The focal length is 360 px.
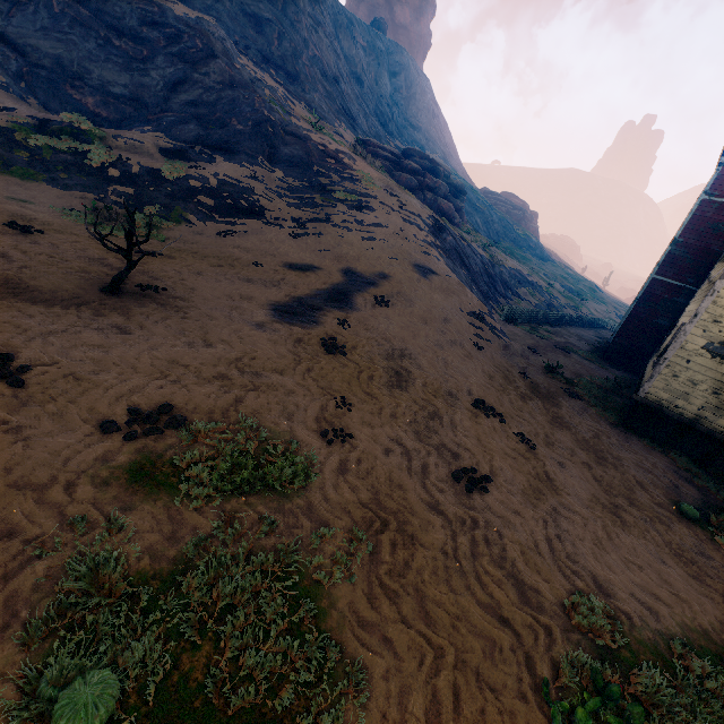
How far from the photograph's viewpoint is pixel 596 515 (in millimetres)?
6203

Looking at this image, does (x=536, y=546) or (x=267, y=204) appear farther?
(x=267, y=204)

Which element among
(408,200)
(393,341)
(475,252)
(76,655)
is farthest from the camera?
(475,252)

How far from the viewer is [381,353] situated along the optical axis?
9.32 metres

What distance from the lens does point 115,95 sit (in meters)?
19.9

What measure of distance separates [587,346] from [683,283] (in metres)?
6.34

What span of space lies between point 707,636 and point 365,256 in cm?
1390

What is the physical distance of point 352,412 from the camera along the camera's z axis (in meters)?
6.45

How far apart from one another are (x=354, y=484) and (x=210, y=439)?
198 cm

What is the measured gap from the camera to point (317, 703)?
2596mm

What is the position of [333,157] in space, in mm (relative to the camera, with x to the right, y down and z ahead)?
(-1747, -12365, 21922)

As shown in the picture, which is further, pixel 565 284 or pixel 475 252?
pixel 565 284

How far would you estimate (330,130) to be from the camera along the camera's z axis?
93.0 ft

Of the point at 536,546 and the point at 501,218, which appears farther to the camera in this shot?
the point at 501,218

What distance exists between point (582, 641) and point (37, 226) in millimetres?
14378

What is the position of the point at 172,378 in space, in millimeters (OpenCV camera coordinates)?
(-2946, 255, 5629)

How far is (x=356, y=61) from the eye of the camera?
158 feet

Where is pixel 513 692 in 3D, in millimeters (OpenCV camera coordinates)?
(1310, 2871, 3141)

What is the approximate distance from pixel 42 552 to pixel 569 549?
6016 mm

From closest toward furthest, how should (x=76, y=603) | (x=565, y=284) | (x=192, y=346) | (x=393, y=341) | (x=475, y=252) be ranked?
(x=76, y=603) < (x=192, y=346) < (x=393, y=341) < (x=475, y=252) < (x=565, y=284)

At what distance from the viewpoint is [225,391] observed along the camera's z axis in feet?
19.1

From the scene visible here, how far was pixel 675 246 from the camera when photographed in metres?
18.5

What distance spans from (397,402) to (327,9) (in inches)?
2229
